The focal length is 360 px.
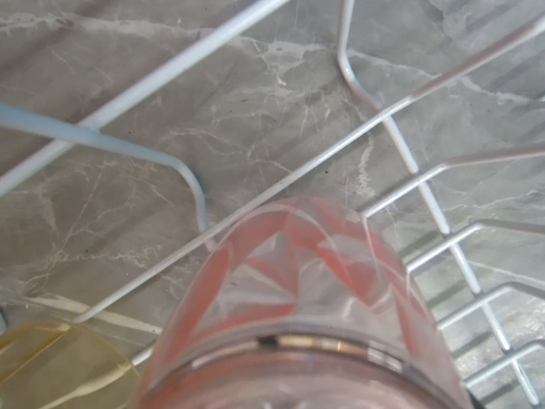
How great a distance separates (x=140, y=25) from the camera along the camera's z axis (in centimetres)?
16.0

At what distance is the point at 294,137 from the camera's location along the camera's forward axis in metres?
0.158

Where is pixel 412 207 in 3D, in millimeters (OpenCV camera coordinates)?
(63, 1, 156)

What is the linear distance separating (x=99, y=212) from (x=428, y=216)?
14.8 centimetres

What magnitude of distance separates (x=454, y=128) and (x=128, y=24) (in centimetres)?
14.7

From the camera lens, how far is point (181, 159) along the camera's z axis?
0.164 m

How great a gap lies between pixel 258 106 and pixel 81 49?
0.080 meters

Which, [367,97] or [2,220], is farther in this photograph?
[2,220]

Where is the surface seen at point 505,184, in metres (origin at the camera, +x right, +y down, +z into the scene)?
(0.104, -0.008, 0.152)

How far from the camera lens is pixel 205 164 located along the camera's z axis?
0.535 feet

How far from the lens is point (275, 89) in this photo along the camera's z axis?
157mm

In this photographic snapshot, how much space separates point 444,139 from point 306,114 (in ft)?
0.202

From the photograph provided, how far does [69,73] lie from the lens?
0.165 metres

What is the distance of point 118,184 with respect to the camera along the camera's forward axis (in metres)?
0.168

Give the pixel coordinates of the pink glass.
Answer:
(302, 341)

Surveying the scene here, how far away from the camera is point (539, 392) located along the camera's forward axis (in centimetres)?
16.0

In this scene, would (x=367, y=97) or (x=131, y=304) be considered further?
(x=131, y=304)
